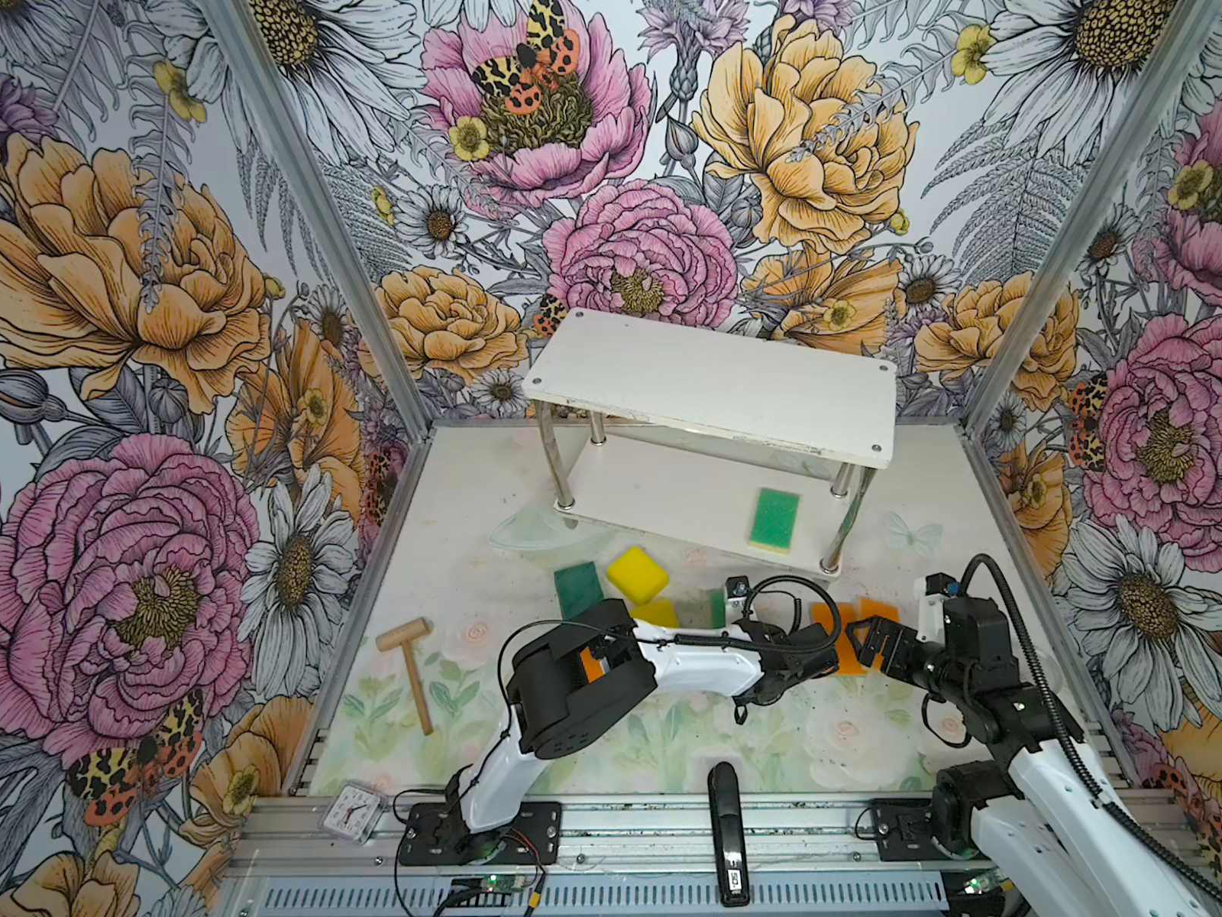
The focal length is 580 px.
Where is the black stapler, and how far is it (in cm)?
(723, 781), 76.4 cm
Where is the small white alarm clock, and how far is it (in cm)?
(354, 811), 75.4 cm
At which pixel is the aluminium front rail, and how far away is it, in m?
(457, 860), 0.662 m
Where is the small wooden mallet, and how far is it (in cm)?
(389, 637), 91.0 cm
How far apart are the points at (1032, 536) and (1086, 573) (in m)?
0.156
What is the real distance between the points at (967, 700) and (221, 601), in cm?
88.5
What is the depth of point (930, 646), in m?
0.722
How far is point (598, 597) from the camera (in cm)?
93.7
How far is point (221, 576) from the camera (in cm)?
72.8
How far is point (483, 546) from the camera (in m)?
1.049
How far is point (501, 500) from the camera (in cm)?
112.1
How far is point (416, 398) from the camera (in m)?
1.220
